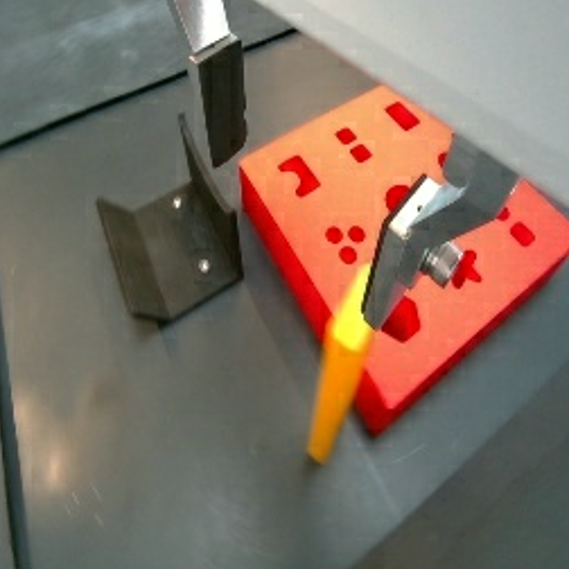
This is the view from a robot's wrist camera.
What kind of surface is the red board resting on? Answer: A flat grey tabletop
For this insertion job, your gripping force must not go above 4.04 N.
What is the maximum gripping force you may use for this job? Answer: The maximum gripping force I may use is 4.04 N.
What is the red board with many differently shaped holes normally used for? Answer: It is normally used for fitting matching shaped pieces into its holes.
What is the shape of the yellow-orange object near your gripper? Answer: Long and narrow, like a rod
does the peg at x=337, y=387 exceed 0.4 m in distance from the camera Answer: Nope
